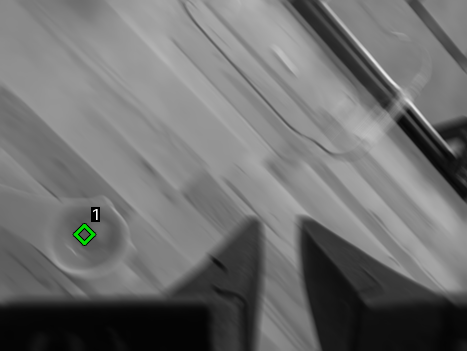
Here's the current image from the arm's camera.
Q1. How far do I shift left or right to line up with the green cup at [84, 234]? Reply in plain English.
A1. The arm's lateral step to align the jaws with the green cup at [84, 234] is 177 millimeters to the left.

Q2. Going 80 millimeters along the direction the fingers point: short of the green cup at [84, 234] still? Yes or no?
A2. Yes.

